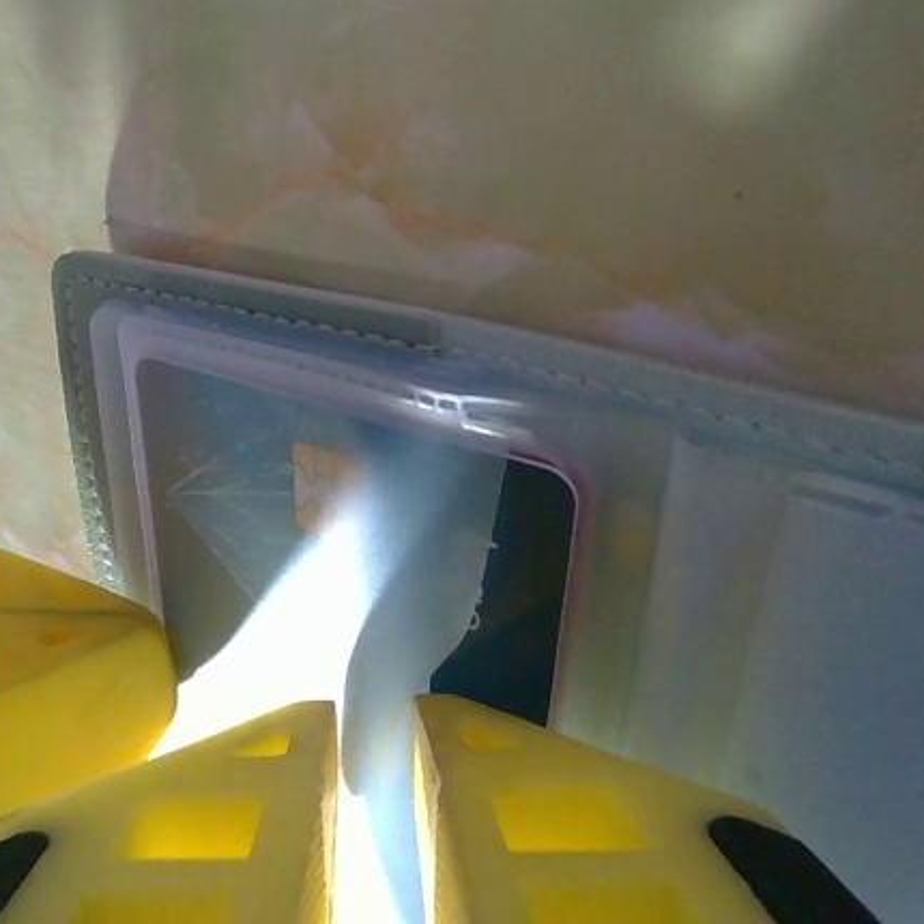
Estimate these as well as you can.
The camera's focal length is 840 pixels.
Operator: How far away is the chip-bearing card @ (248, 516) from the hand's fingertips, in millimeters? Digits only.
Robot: 29
